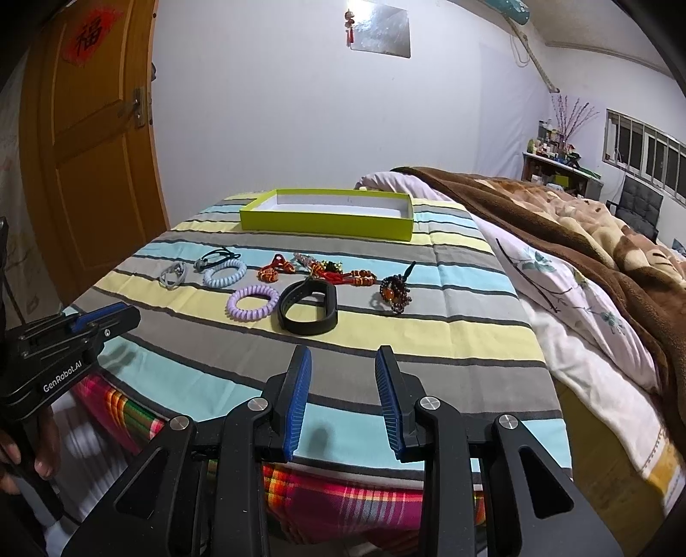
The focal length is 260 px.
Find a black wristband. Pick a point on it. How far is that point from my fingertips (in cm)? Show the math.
Where the fingertips would meet: at (343, 360), depth ≈ 12.9 cm
Black wristband: at (308, 287), depth ≈ 26.2 cm
Forward = object depth - fingertip depth = 26.2 - 12.9 = 13.3 cm
Right of the fingertips ≈ -3.4 cm
Down from the fingertips ≈ -3.7 cm
Straight-line distance = √(forward² + right² + down²) = √(13.3² + (-3.4)² + (-3.7)²) = 14.2 cm
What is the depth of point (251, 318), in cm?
23.2
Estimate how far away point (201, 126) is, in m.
1.058
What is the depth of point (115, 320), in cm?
14.2
